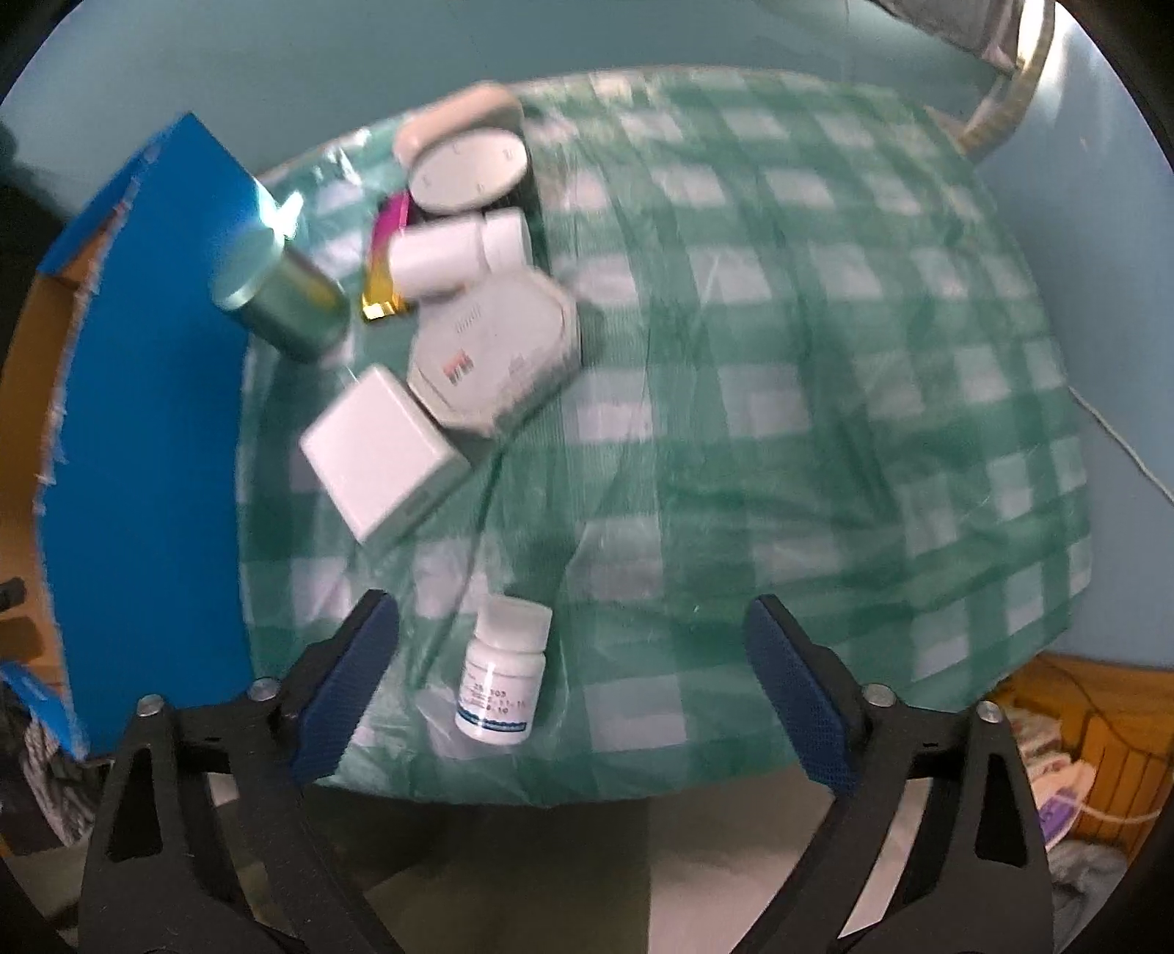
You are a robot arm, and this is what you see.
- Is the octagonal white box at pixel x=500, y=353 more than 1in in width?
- yes
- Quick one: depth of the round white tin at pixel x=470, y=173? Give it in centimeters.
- 16.9cm
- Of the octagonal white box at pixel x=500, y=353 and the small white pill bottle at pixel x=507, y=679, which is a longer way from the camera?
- the octagonal white box
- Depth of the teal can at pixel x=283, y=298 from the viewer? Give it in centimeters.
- 15.0cm
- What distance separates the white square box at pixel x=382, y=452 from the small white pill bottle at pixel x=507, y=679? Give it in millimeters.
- 89mm
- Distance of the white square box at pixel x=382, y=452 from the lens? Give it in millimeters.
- 151mm
